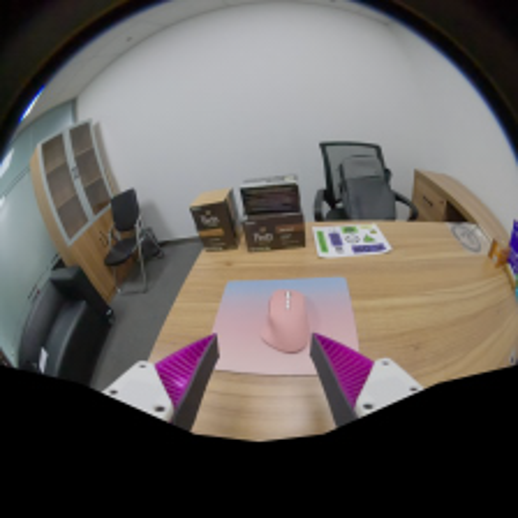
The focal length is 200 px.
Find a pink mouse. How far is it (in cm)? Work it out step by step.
Location: (287, 327)
Edge pixels: (267, 321), (306, 321)
Apparent size = 306 − 267 = 39 px
Actual size ≈ 6.5 cm
Depth = focal length × actual size ÷ apparent size = 200 × 6.5 ÷ 39 = 33.3 cm
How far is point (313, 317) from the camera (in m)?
0.346
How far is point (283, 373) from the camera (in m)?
0.275
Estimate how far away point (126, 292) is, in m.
1.666
